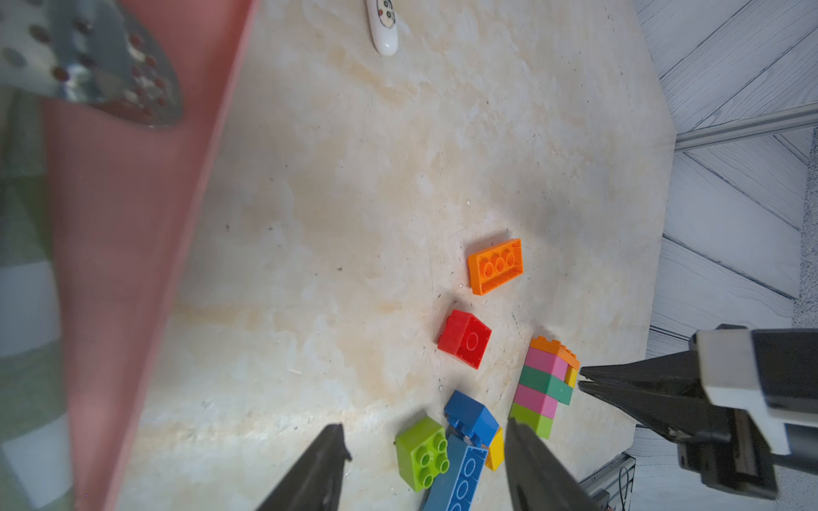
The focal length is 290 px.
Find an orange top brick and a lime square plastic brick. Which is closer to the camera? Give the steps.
Orange top brick: pixel (495, 265), depth ≈ 24.4 cm
Lime square plastic brick: pixel (421, 444), depth ≈ 19.6 cm
Compare the depths: 19.6 < 24.4
Closer to the camera: lime square plastic brick
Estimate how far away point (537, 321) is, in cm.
31.9
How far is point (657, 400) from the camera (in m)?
0.202
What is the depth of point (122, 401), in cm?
11.2
